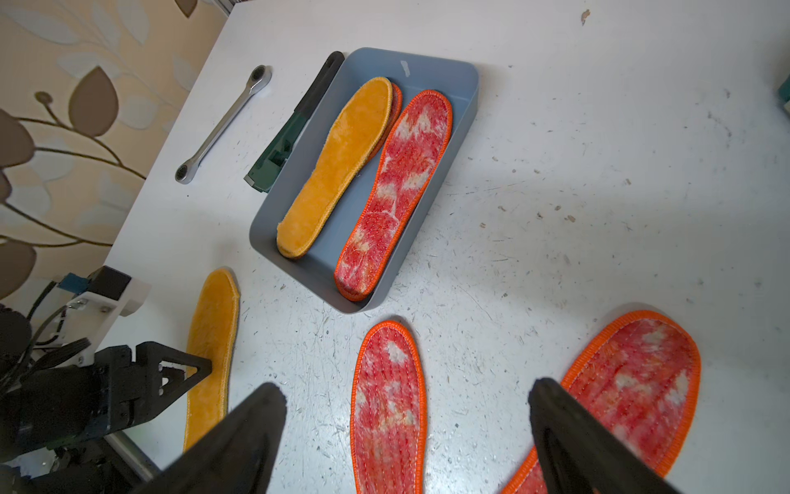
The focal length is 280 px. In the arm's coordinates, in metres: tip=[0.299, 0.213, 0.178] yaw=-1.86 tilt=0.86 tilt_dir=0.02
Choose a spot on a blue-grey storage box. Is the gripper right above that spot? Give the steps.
Blue-grey storage box: pixel (426, 73)
Spot straight below the gripper: (465, 368)
Offset right in the image ≈ -0.021 m
Offset up in the image ≈ 0.302 m
Image right, in the arm's axes = (cos(yaw), sin(yaw)) = (cos(-1.86), sin(-1.86)) = (-0.285, -0.958)
Image up, in the arm's axes = (-sin(yaw), cos(yaw)) = (0.958, -0.285)
Move = offset right × image right + offset up × image up = -0.021 × (-0.285, -0.958) + 0.302 × (0.958, -0.285) = (0.295, -0.066) m
Goal = tip + move = (0.299, 0.213) + (0.295, -0.066) = (0.594, 0.147) m
Distance to move = √(0.295² + (-0.066)²) = 0.302 m
Lined up (within 0.02 m)? 0.302 ≥ 0.02, so no
